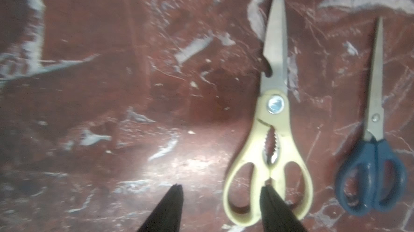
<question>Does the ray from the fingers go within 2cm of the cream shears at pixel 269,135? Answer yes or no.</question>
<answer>no</answer>
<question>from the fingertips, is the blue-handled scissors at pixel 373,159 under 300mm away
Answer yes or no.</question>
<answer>yes</answer>
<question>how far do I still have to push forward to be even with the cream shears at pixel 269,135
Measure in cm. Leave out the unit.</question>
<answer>6</answer>
